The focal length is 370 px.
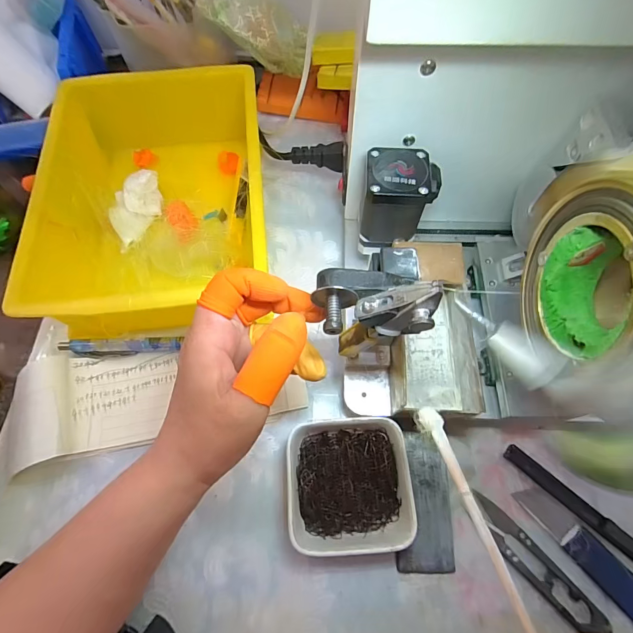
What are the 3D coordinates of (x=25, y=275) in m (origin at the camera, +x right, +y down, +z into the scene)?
(-0.204, -0.028, 0.260)

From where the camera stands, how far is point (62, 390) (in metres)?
0.280

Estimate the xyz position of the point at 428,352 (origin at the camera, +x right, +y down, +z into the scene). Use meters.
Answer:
(0.086, 0.027, 0.285)

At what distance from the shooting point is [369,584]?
0.807 feet

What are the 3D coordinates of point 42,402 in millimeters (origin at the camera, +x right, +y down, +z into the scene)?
(-197, 62, 267)

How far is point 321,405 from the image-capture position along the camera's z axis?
293mm

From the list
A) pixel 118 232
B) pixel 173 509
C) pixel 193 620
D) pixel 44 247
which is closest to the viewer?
pixel 173 509

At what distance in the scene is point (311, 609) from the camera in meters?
0.239

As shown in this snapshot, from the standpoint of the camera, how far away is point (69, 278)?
28.5 cm

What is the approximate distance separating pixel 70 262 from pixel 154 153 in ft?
0.530

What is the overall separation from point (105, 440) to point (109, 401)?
1.15 inches

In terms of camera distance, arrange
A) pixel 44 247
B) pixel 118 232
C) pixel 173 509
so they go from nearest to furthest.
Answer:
pixel 173 509 < pixel 44 247 < pixel 118 232

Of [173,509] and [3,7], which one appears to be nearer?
[173,509]

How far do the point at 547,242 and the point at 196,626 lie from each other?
0.309 m

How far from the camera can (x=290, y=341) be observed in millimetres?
175

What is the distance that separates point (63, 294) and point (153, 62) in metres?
0.262

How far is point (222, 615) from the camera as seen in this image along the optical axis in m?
0.239

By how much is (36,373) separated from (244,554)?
0.199 m

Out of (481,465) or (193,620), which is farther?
(481,465)

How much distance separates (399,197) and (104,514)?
0.801 ft

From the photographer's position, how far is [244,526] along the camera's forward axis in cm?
26.0

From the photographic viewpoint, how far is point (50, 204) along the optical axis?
28.9 centimetres
